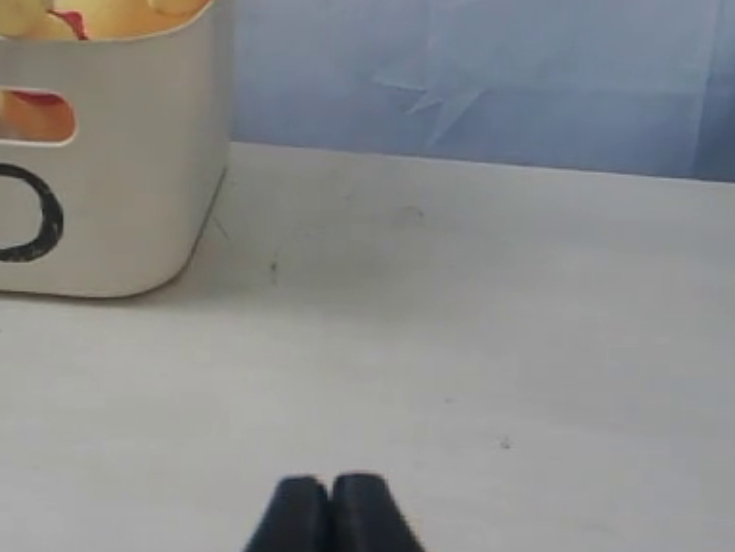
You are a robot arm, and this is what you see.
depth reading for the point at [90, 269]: 48 cm
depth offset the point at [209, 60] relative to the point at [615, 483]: 10 cm
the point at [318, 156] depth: 69 cm
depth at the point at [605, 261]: 58 cm
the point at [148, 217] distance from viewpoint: 48 cm
